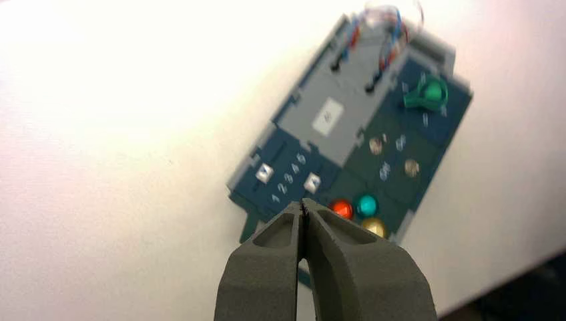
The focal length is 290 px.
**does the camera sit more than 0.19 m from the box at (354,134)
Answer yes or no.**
yes

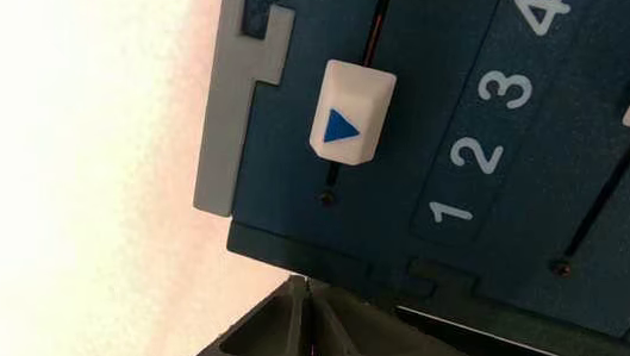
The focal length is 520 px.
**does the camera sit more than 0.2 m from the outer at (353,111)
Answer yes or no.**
no

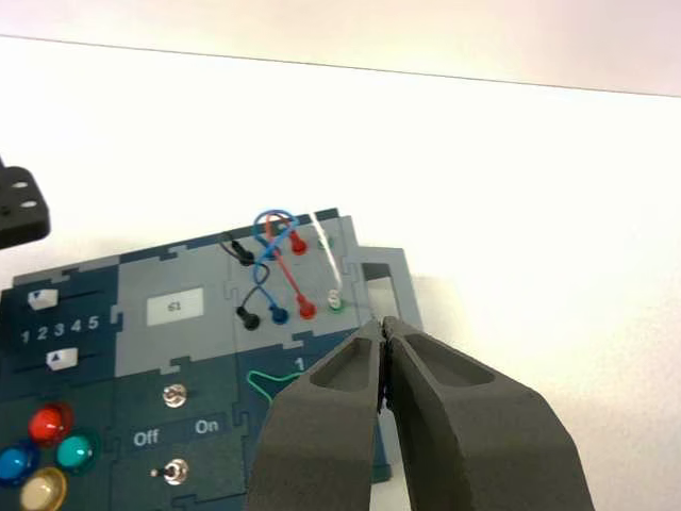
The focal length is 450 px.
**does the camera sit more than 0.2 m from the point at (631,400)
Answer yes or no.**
yes

